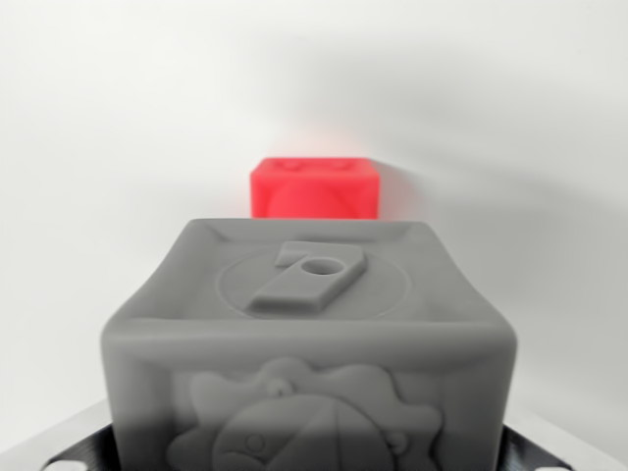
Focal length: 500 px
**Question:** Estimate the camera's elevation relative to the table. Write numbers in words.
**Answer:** two hundred fifty-two millimetres

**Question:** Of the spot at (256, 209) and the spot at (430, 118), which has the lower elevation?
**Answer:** the spot at (430, 118)

